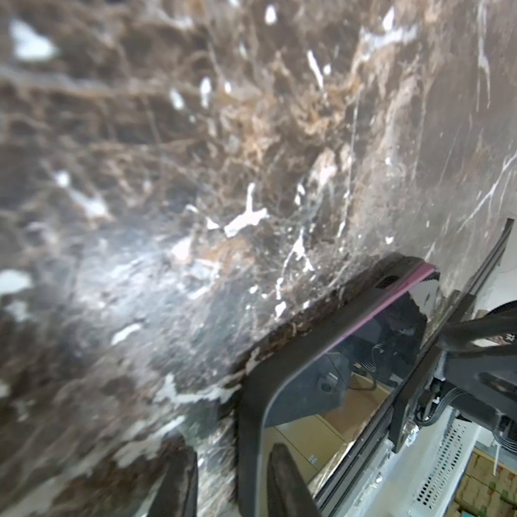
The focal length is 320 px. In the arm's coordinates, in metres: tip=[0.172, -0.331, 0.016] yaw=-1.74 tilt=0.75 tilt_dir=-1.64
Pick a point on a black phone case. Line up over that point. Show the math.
Black phone case: pixel (250, 431)
Going straight down, the gripper lands at: (205, 445)
Gap right in the image ≈ 0.013 m
Gap up in the image ≈ 0.001 m
Image right, in the arm's axes = (cos(yaw), sin(yaw)) = (cos(-1.74), sin(-1.74)) = (-0.168, -0.986)
Image up, in the arm's axes = (-sin(yaw), cos(yaw)) = (0.986, -0.168)
Move = gap right × image right + gap up × image up = 0.013 × (-0.168, -0.986) + 0.001 × (0.986, -0.168) = (-0.001, -0.013) m
New position = tip + move = (0.172, -0.331) + (-0.001, -0.013) = (0.171, -0.344) m
Distance to move = √((-0.001)² + (-0.013)²) = 0.013 m
Lined up to begin with (within 0.02 m)? 0.013 < 0.02, so yes
